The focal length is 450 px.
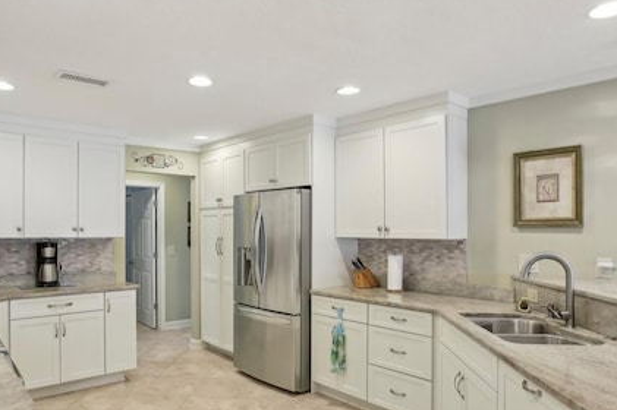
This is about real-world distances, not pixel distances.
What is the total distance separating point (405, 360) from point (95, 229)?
288cm

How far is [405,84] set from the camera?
3094 millimetres

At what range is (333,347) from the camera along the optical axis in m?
3.50

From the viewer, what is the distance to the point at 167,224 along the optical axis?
5870 millimetres

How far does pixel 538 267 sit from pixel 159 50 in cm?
272

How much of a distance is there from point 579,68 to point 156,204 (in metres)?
4.62

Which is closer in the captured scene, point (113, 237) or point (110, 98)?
point (110, 98)

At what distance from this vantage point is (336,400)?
3546 mm

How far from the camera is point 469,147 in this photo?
11.4 ft

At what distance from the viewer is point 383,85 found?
3.10 m

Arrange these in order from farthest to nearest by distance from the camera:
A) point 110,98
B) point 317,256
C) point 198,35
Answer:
point 317,256 → point 110,98 → point 198,35

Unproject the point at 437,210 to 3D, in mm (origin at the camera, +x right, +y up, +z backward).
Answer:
(901, -45, -3326)

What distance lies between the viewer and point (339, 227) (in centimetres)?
391

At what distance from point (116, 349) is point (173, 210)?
8.23 ft

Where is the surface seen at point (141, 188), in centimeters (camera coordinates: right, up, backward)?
(-224, 22, -588)

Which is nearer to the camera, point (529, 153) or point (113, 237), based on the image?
point (529, 153)

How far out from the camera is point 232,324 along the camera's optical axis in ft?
14.8

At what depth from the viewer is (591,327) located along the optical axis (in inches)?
90.7

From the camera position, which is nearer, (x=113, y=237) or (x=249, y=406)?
(x=249, y=406)

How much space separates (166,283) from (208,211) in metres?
1.71

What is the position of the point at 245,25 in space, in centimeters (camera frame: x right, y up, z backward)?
(-30, 83, -214)

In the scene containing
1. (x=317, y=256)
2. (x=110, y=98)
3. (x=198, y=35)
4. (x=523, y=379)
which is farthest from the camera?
(x=317, y=256)

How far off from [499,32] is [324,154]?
1.78m
